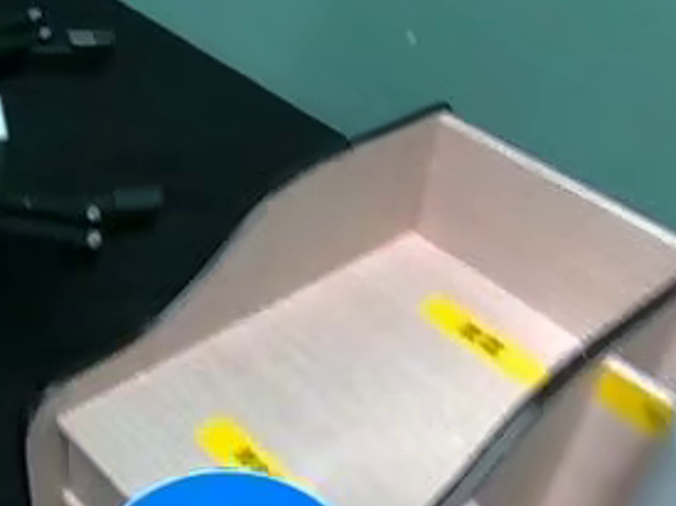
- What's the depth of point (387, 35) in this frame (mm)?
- 579 mm
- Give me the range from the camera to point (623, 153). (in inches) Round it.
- 20 in
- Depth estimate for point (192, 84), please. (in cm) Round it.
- 65 cm
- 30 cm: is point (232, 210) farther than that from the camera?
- yes
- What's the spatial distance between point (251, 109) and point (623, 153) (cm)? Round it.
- 24 cm
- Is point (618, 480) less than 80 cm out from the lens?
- yes
